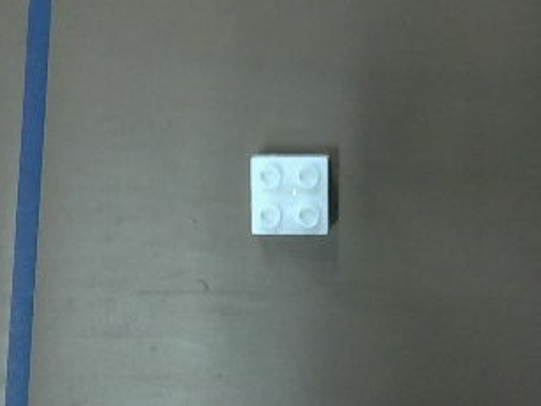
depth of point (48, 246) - 14.7 in
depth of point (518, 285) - 13.8 in
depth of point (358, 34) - 13.8 in
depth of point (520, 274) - 13.8 in
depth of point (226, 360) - 14.5 in
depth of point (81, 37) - 14.3 in
